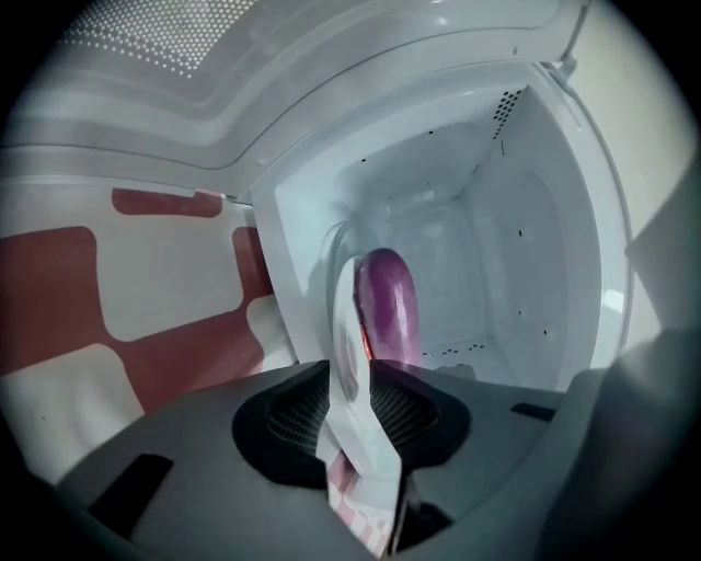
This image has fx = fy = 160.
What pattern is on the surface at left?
Red and white checks
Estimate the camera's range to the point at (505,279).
Roughly 19.5 cm from the viewpoint.
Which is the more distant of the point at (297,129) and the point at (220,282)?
The point at (220,282) lies farther out.
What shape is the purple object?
Long with a rounded end
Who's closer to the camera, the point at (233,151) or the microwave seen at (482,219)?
The point at (233,151) is the nearer one.
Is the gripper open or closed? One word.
Closed
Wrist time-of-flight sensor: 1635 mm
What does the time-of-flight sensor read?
1635 mm
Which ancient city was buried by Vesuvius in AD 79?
Pompeii
